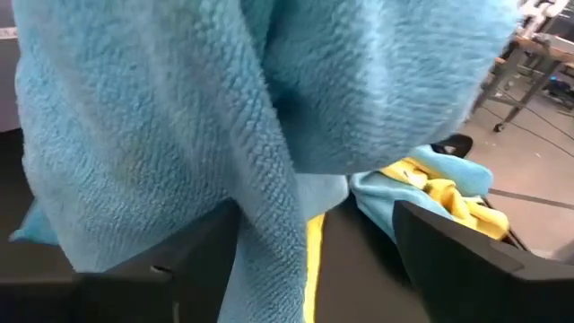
fingertips to the hanging towel near (x=269, y=117) under 60 millimetres? (yes/no)
Yes
